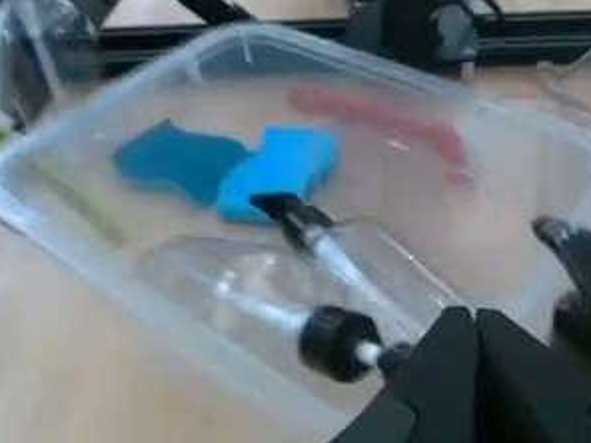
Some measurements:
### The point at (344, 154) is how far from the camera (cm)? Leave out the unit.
54.3

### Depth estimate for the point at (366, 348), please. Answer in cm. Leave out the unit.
26.4

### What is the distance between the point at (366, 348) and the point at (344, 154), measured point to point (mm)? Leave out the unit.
299

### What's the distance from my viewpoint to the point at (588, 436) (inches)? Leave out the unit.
2.4

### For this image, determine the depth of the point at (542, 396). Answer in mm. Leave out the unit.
70

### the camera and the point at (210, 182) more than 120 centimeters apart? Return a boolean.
false

